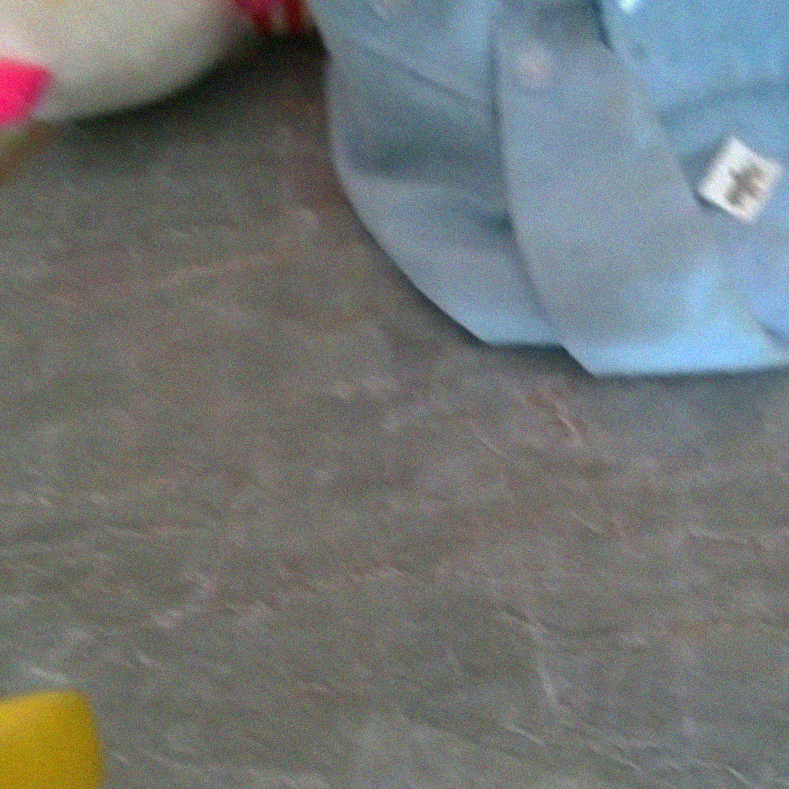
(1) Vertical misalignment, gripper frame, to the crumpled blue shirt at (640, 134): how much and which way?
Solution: 0.048m up.
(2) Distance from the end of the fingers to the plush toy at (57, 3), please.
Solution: About 0.266m.
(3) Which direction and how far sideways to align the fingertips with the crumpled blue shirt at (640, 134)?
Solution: 0.042m to the right.
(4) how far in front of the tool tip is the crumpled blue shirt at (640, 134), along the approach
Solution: About 0.155m.
